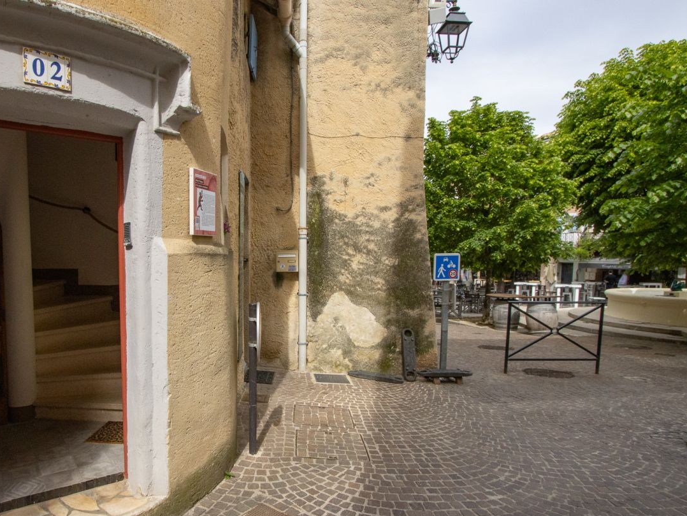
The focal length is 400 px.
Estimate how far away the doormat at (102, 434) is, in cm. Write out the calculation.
Endpoints: (86, 439), (123, 440)
Real size: about 36.5 cm
Apparent size = sqrt((123 - 86)^2 + (440 - 439)^2) = 37 px
Distance from the camera = focal length * real size / apparent size = 400 * 36.5 / 37 = 394.6 cm
